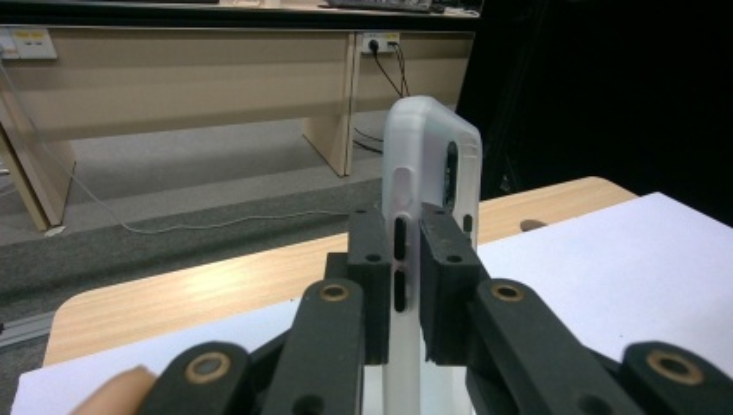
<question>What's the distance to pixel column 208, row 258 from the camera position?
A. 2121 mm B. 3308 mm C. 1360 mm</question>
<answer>C</answer>
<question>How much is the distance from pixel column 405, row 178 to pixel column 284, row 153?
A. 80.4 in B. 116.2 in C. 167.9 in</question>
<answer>A</answer>
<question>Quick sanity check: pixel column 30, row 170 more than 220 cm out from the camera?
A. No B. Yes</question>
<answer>A</answer>
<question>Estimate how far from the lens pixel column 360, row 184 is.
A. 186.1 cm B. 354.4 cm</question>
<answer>A</answer>
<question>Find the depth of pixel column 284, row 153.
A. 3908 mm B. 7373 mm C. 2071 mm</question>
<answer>C</answer>
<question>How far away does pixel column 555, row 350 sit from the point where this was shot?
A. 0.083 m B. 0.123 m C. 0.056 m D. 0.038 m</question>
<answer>C</answer>
